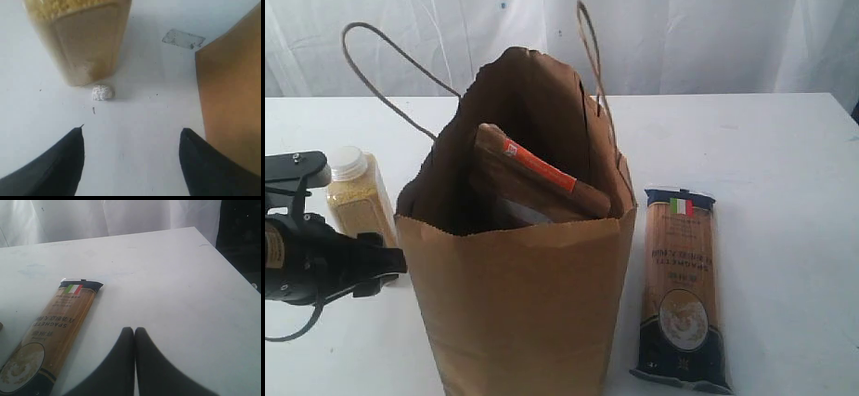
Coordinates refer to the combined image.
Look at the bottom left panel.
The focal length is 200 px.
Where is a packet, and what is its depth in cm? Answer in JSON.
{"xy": [57, 330], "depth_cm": 31.5}
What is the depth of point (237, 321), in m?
0.348
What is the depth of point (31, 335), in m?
0.312
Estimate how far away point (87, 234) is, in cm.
78.1
